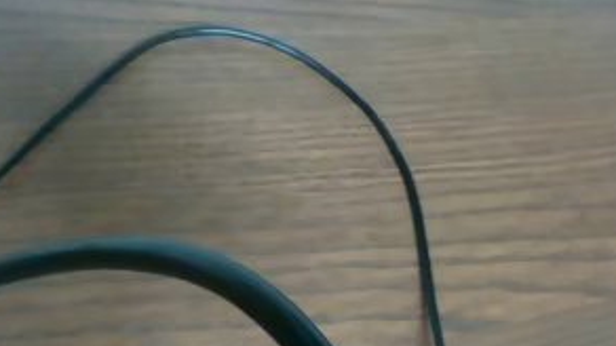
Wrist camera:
shallower of the spot at (106, 169) and the spot at (410, 28): the spot at (106, 169)
Euclidean the spot at (410, 28)–the spot at (66, 216): 22.2 cm
distance between the spot at (420, 74) and the spot at (469, 3): 7.2 cm
